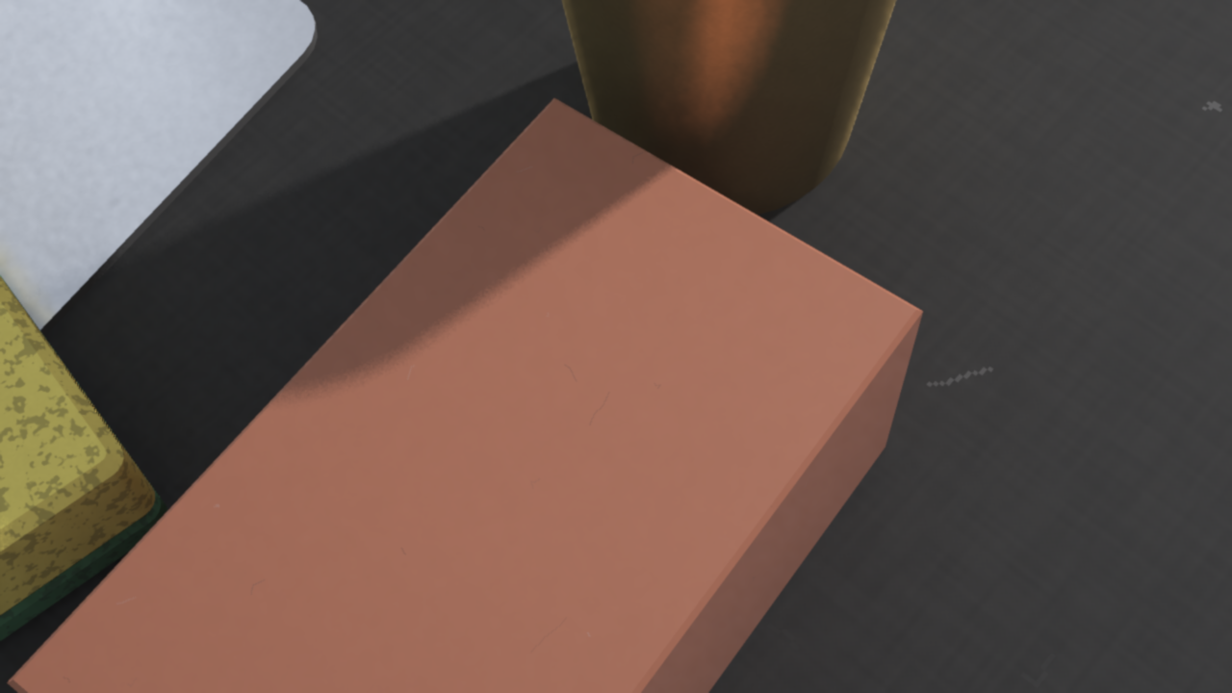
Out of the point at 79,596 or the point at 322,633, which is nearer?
the point at 322,633

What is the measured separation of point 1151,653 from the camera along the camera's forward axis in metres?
0.238

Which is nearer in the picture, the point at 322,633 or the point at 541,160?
the point at 322,633

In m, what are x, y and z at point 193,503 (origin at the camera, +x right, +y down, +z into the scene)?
(-0.058, 0.021, 0.205)

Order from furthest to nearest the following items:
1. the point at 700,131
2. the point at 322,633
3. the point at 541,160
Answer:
1. the point at 700,131
2. the point at 541,160
3. the point at 322,633

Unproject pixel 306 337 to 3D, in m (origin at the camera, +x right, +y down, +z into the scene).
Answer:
(-0.056, -0.002, 0.272)

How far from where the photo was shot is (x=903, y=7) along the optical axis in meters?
0.303

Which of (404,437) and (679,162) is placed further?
(679,162)

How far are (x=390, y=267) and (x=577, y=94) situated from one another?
0.170 ft

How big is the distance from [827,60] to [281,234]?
0.109 m

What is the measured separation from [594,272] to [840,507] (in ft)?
0.207

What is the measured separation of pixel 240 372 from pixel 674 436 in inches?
3.85

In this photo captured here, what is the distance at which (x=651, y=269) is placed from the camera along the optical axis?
22.0 cm

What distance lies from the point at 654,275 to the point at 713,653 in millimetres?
56

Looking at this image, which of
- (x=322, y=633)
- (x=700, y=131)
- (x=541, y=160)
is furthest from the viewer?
(x=700, y=131)

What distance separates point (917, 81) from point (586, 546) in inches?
5.45

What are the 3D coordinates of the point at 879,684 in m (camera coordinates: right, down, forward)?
(0.042, 0.053, 0.237)

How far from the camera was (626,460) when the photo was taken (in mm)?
205

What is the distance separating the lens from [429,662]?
193 millimetres

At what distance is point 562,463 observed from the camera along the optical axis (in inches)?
8.08

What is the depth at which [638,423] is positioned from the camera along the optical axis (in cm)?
20.8

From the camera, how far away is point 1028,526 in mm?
249

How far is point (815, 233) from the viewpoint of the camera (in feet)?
0.913
